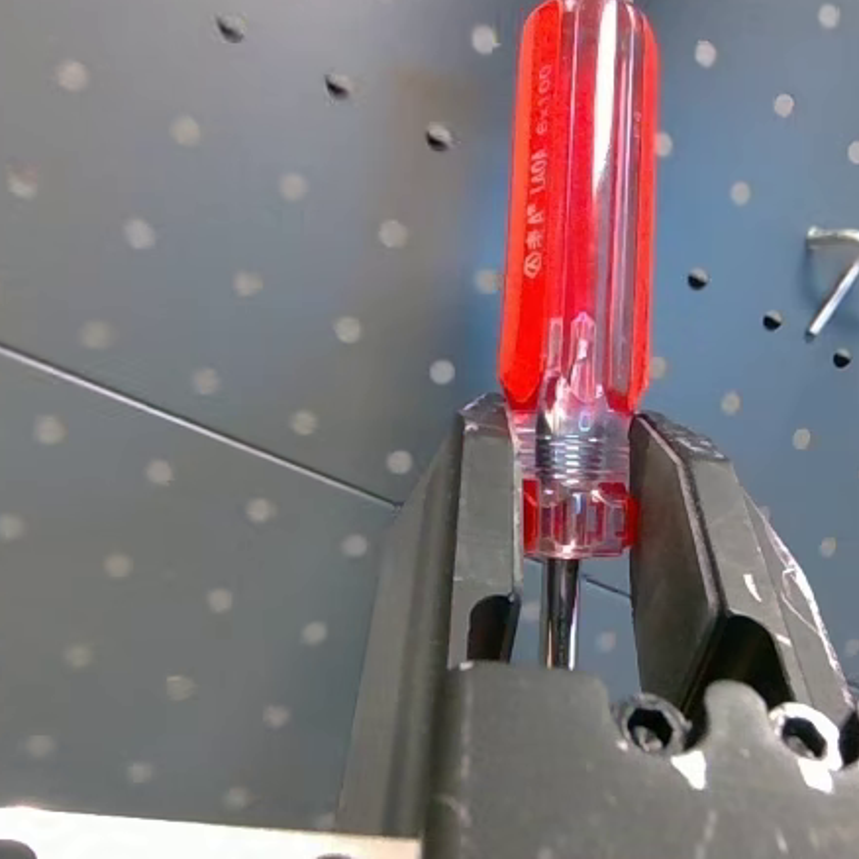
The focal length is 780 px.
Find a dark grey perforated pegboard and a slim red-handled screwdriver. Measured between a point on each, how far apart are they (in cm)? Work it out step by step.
Dark grey perforated pegboard: pixel (177, 191), depth ≈ 17.2 cm
Slim red-handled screwdriver: pixel (573, 357), depth ≈ 11.4 cm
Gap across the image ≈ 9.3 cm
Depth gap = 17.2 - 11.4 = 5.8 cm
Total distance = √(gap across the image² + depth gap²) = √(9.3² + 5.8²) = 11.0 cm
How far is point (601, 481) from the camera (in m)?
0.113
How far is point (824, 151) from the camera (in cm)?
20.1
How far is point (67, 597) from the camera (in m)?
0.177
